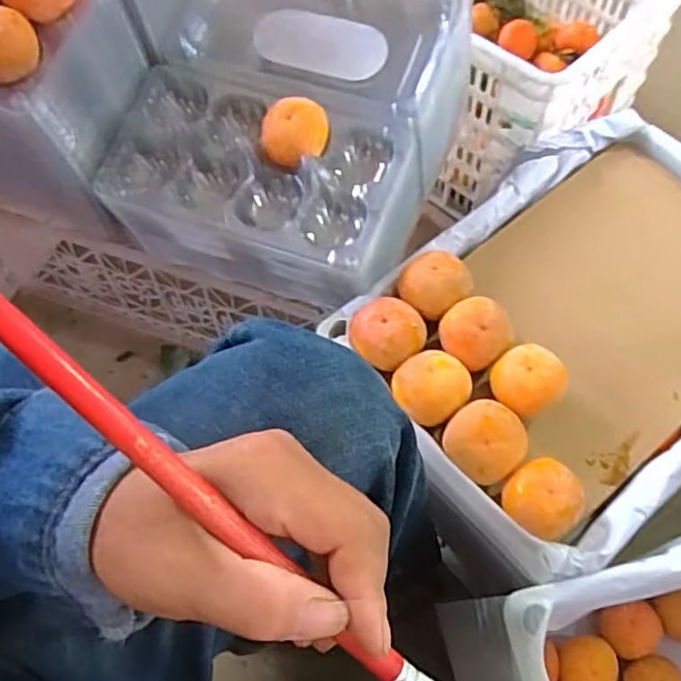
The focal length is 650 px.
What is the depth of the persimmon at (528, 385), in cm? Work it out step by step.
Opposite edges: (498, 401), (555, 354)
Physical size ≈ 6.1 cm
Size in the image = √((555 - 498)² + (401 - 354)²) = 74 px
Distance = focal length · physical size / size in the image = 650 · 6.1 / 74 = 53.6 cm
